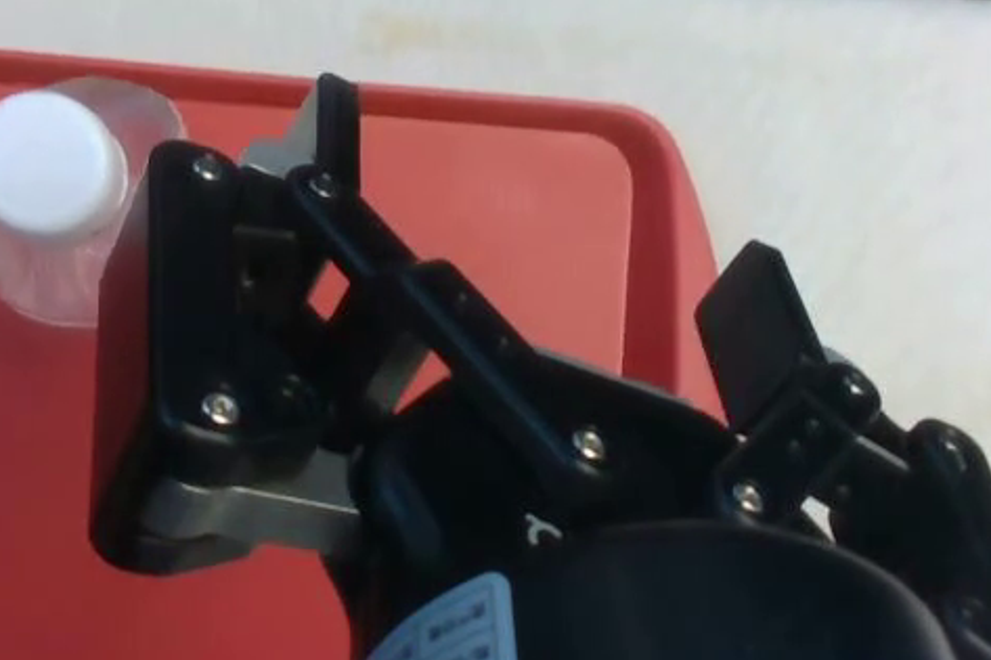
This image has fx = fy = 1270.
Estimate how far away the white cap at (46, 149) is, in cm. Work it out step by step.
True size: about 3.2 cm
Endpoints: (46, 91), (46, 237)
Apparent size = 237 - 91 = 146 px
Distance from the camera = focal length * true size / apparent size = 1270 * 3.2 / 146 = 27.8 cm
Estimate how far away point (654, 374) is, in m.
0.51
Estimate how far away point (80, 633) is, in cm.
50.3
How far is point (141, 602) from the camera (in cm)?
50.5
